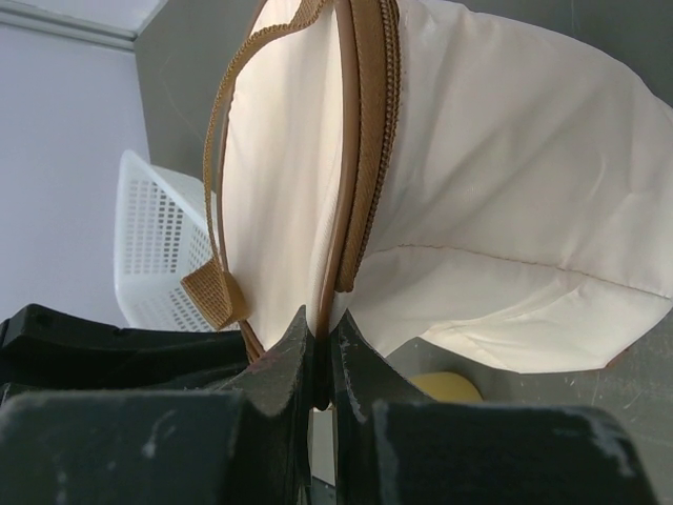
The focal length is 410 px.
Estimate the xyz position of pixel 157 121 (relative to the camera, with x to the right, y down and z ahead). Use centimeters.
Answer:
(-31.8, -23.8, 72.5)

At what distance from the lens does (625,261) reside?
184mm

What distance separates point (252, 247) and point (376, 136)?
0.089 meters

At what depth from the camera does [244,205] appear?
0.565 ft

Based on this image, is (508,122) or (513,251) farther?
(513,251)

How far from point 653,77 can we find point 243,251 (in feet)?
0.845

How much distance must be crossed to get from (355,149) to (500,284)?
109 mm

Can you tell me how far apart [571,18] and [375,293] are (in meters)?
0.244

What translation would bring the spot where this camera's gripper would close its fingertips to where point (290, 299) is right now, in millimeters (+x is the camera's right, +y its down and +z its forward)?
(-14, -4, 7)

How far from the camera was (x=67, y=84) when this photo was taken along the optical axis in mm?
717

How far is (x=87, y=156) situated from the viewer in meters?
0.734

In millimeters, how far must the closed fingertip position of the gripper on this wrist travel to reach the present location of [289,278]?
19

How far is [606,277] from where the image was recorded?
18.4 centimetres

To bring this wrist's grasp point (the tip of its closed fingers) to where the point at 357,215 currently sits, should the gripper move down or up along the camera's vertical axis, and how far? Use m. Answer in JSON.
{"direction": "up", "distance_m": 0.030}

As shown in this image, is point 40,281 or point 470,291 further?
point 40,281

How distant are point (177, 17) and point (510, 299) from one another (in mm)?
677

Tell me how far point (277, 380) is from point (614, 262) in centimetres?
17.3

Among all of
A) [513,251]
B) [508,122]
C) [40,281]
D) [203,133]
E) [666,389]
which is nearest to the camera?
[508,122]

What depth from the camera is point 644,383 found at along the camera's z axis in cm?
26.3

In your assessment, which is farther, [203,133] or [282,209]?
[203,133]

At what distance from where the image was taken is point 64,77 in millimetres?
713

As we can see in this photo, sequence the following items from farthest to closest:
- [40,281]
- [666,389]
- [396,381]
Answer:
[40,281]
[666,389]
[396,381]

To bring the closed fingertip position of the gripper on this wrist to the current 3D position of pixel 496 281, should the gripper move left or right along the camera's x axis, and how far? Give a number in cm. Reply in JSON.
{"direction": "right", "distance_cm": 7.3}

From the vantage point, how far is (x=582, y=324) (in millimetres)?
191

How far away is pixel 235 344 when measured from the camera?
20.5 cm

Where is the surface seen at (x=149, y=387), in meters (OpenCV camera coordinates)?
(-0.088, 0.062, 0.194)

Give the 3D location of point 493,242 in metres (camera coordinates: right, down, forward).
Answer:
(0.066, -0.006, 0.173)
